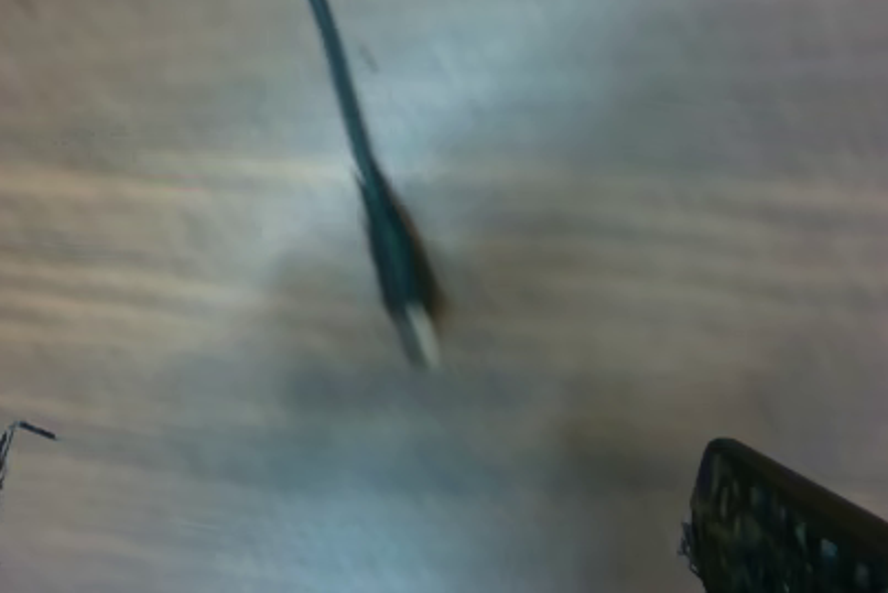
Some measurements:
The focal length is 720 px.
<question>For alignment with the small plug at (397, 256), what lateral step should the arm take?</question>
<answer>0.5 in to the right</answer>
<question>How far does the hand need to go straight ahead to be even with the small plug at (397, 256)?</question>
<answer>3.6 in</answer>
